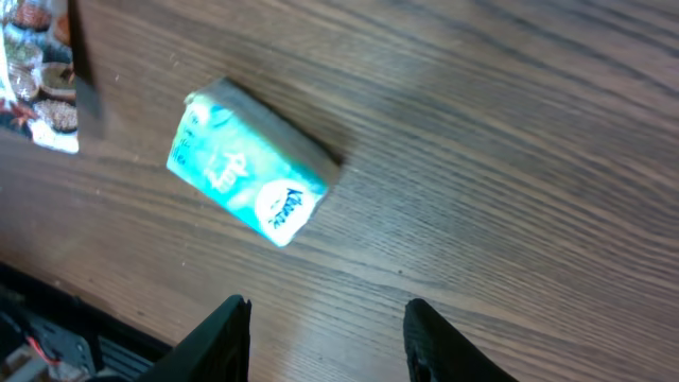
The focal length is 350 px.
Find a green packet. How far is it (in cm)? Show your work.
Position in the image: (244, 157)
Edges: (184, 114), (314, 207)
Size in the image = √((314 − 184)² + (207 − 114)²) = 160 px
True size ≈ 7.1 cm
Depth = focal length × true size / size in the image = 350 × 7.1 / 160 = 15.5 cm
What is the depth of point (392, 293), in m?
0.202
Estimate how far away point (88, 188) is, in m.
0.245
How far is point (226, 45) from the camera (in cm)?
16.1
